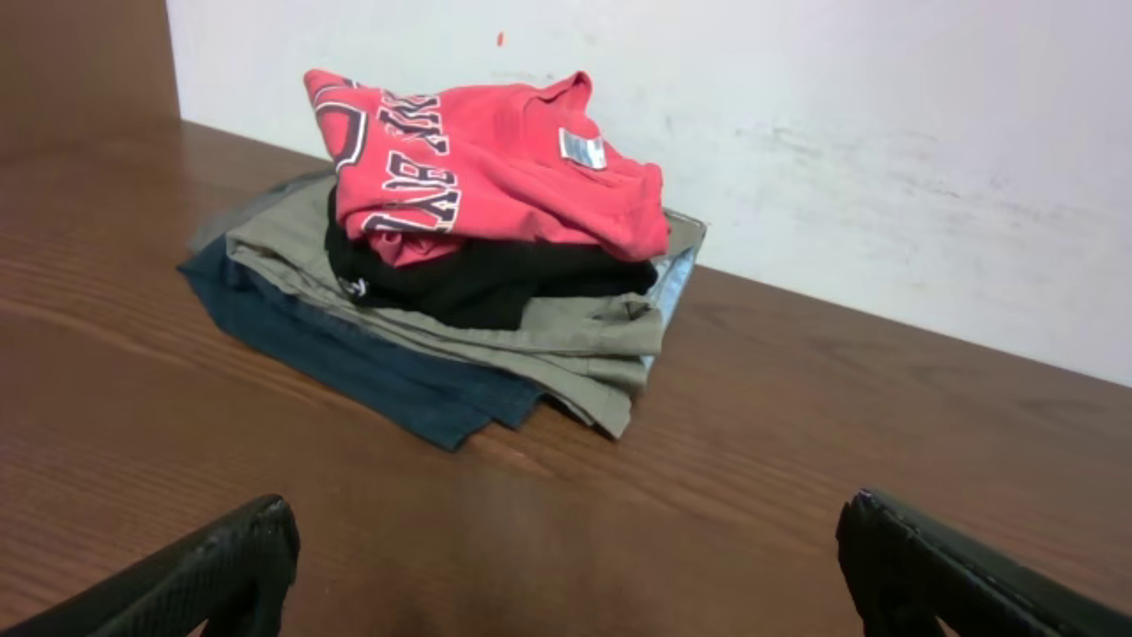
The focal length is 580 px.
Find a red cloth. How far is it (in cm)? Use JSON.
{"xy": [453, 167], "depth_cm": 35.7}
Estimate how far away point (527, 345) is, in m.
0.341
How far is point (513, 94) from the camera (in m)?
0.423
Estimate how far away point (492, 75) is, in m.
0.551
